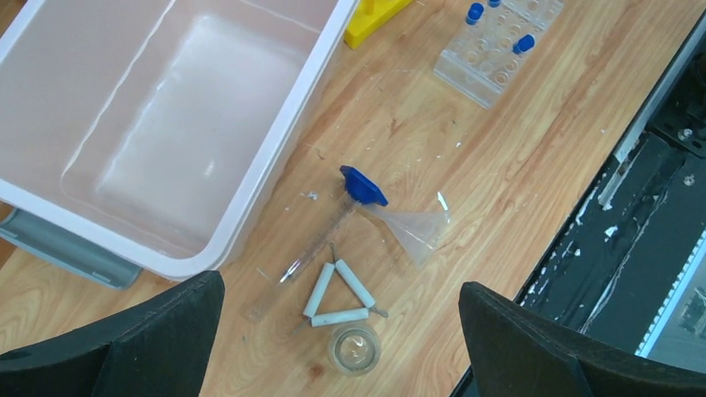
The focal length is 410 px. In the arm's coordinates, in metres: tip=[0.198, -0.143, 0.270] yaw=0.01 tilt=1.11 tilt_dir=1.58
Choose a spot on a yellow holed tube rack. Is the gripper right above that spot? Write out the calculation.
Yellow holed tube rack: pixel (365, 26)
Spot straight below the gripper: (339, 313)
Error right in the picture ≈ 0.022 m
Error up in the picture ≈ 0.308 m
Picture right, in the arm's axes = (cos(yaw), sin(yaw)) = (cos(0.01), sin(0.01)) = (1.000, 0.010)
Picture up, in the arm's axes = (-sin(yaw), cos(yaw)) = (-0.010, 1.000)
Move = error right * picture right + error up * picture up = 0.022 * (1.000, 0.010) + 0.308 * (-0.010, 1.000) = (0.019, 0.308) m
New position = tip + move = (0.198, -0.143) + (0.019, 0.308) = (0.217, 0.165) m
Distance to move = sqrt(0.019^2 + 0.308^2) = 0.309 m
Lined up (within 0.02 m)? 0.309 >= 0.02, so no
